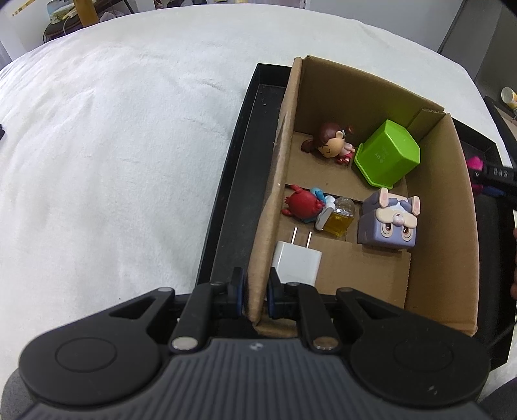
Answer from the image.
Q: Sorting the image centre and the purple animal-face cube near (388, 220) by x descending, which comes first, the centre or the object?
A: the object
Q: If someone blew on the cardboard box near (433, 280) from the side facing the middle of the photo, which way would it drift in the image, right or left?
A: right
